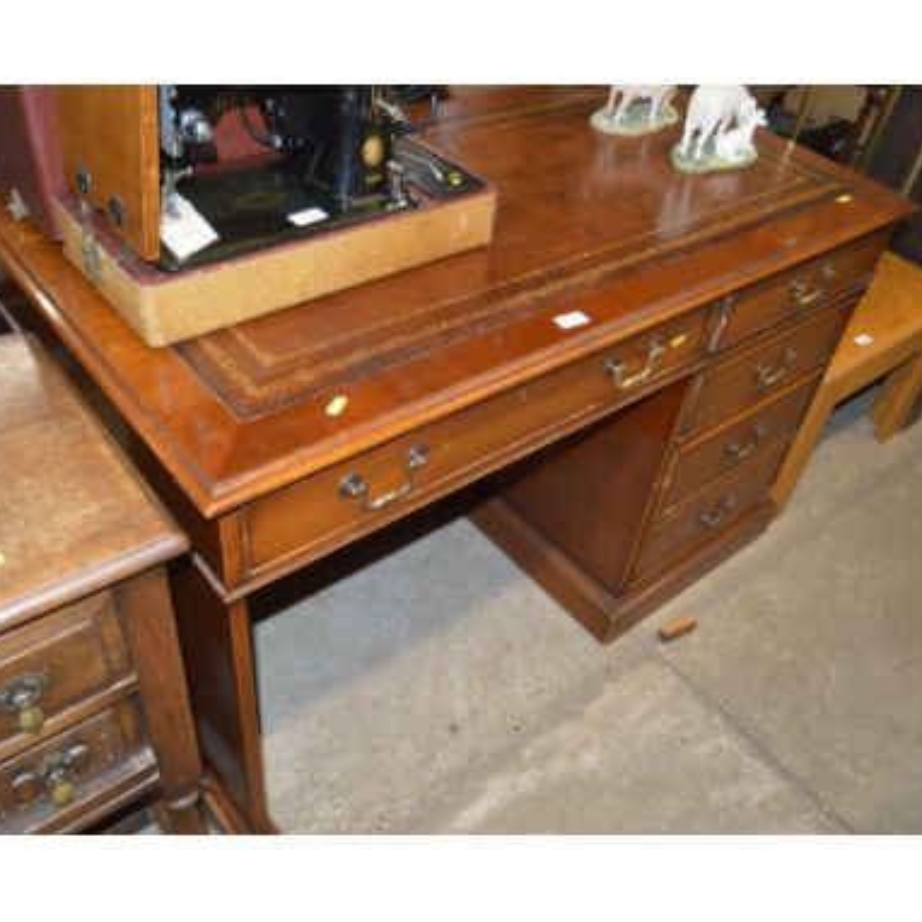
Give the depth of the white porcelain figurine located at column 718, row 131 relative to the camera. 6.8 feet
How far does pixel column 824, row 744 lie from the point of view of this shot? 7.3 feet
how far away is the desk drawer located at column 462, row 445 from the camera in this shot 5.3 feet
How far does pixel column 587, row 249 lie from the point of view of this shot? 5.8 feet
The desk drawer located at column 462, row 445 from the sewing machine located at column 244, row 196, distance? 1.3 feet
